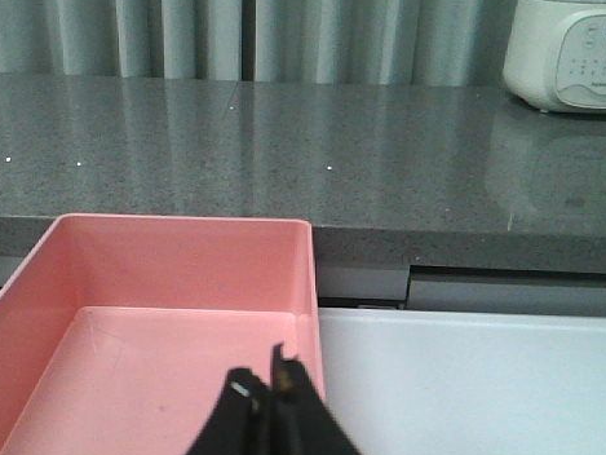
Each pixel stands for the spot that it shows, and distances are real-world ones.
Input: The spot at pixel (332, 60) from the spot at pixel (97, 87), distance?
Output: 42.4 centimeters
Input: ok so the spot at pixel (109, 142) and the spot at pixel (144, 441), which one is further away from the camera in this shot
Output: The spot at pixel (109, 142)
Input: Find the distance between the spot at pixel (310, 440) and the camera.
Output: 8.6 centimeters
